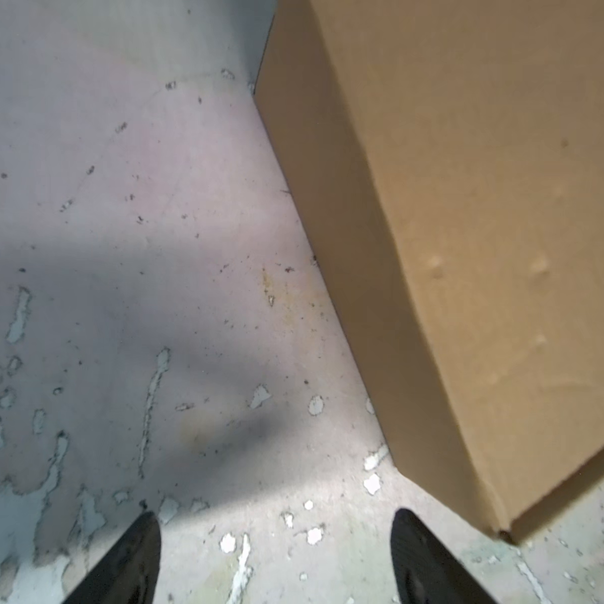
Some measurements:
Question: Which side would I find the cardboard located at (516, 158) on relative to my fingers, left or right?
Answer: right

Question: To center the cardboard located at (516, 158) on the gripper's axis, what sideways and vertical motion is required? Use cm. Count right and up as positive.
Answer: [6.8, 8.5]

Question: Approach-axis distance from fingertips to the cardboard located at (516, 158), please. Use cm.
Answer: 4.1

